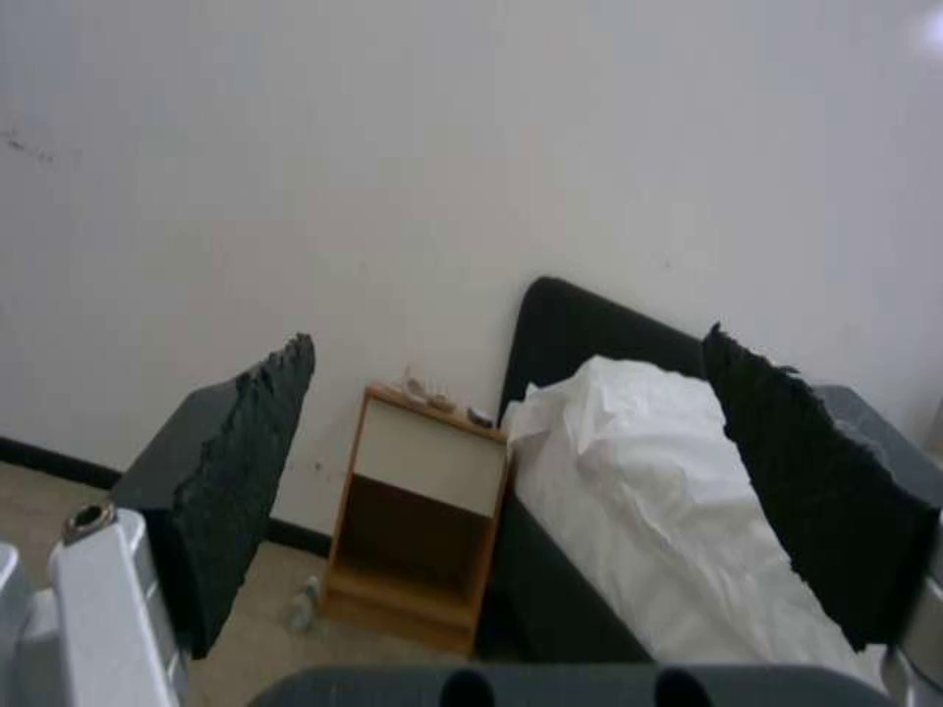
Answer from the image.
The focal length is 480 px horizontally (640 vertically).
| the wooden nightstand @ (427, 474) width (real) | 39 centimeters |
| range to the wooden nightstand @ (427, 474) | 119 centimeters |
